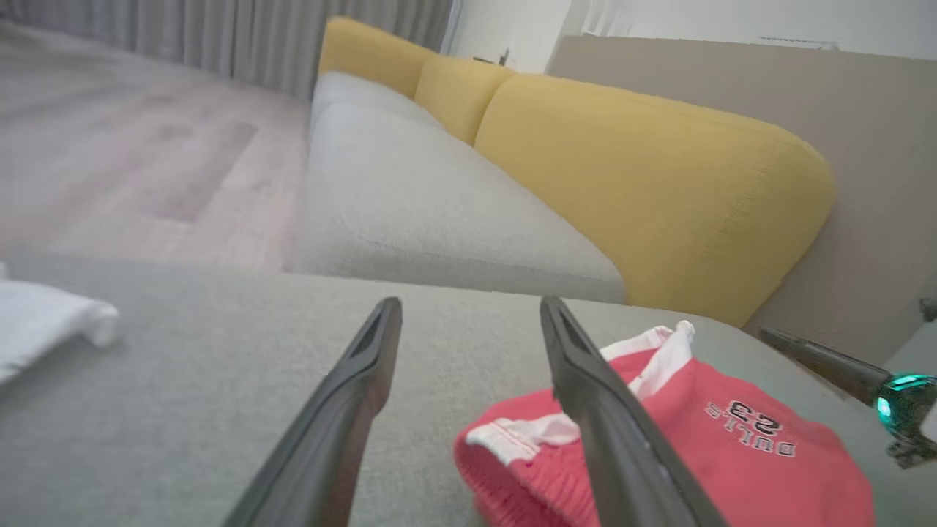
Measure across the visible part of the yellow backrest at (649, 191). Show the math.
Actual size ≈ 42.3 cm
Endpoints: (627, 288), (670, 100)
Size in the image = sqrt((670 - 627)^2 + (288 - 100)^2) = 193 px
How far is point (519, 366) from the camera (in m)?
0.251
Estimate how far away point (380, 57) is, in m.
2.289
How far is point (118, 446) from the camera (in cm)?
12.8
